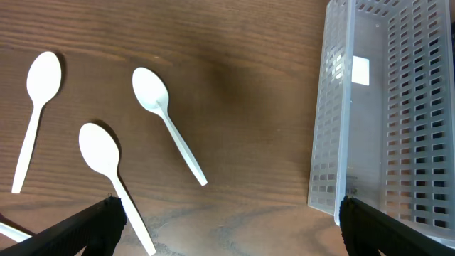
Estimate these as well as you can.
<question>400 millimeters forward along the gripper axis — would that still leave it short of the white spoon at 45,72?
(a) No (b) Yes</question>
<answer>a</answer>
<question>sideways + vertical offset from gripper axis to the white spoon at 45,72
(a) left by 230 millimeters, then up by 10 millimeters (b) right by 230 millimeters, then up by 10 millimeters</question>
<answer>a</answer>
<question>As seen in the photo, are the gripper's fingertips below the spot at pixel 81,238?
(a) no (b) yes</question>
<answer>a</answer>
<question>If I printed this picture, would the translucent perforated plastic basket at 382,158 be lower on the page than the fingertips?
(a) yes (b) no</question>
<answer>b</answer>
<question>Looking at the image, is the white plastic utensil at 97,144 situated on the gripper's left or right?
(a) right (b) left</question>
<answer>b</answer>
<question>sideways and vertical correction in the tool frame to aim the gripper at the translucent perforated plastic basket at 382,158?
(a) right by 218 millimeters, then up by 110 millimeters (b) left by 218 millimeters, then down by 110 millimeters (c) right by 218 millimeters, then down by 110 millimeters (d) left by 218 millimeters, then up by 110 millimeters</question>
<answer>c</answer>
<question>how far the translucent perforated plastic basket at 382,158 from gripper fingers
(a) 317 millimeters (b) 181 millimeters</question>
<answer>a</answer>
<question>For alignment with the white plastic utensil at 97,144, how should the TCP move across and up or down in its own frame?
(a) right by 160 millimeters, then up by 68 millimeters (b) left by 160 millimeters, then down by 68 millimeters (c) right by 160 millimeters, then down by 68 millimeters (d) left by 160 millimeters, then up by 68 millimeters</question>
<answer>b</answer>
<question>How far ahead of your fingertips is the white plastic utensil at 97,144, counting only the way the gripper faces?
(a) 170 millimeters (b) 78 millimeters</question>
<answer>a</answer>
